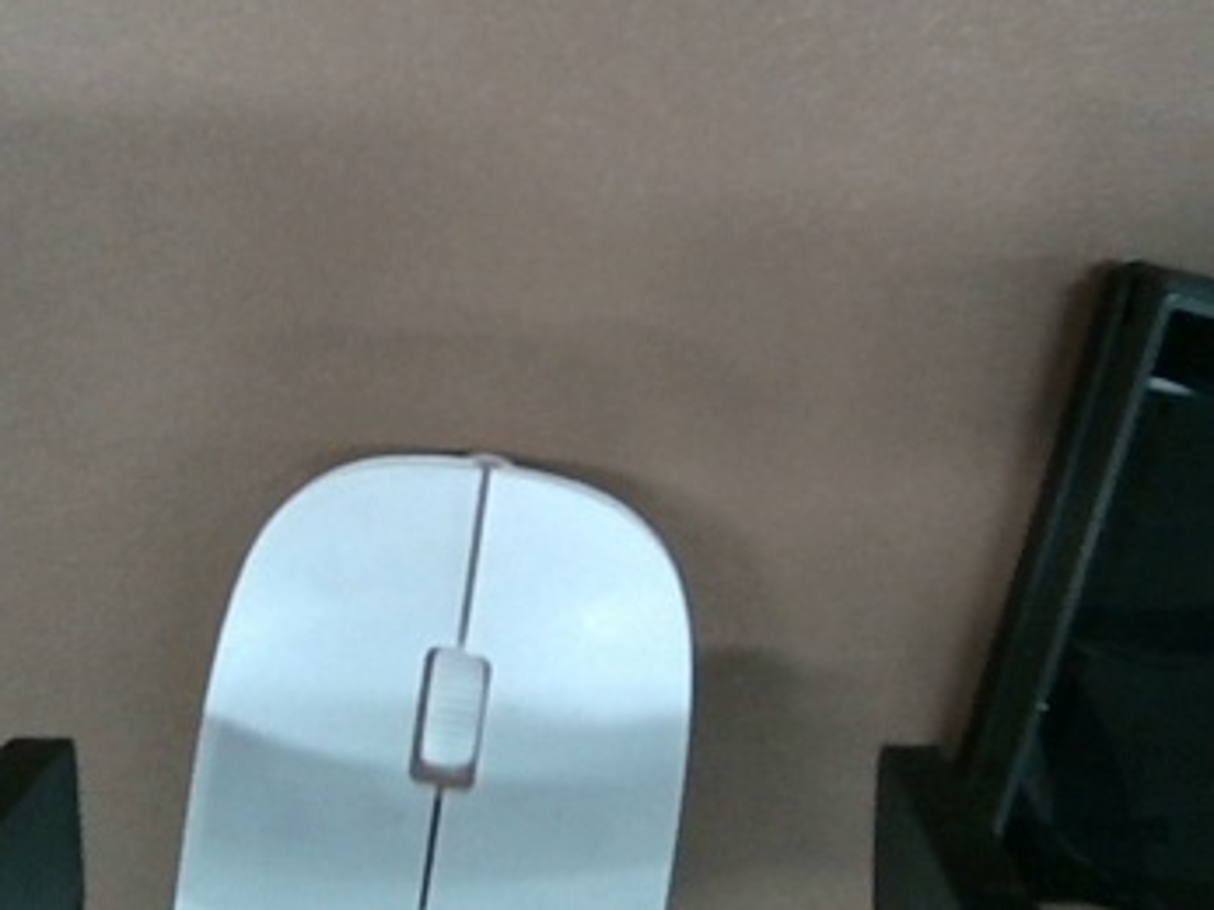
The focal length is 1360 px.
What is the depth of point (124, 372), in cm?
16.4
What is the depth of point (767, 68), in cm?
16.0
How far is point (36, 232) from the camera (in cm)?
16.1
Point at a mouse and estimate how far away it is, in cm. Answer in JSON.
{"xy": [449, 701], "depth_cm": 14.9}
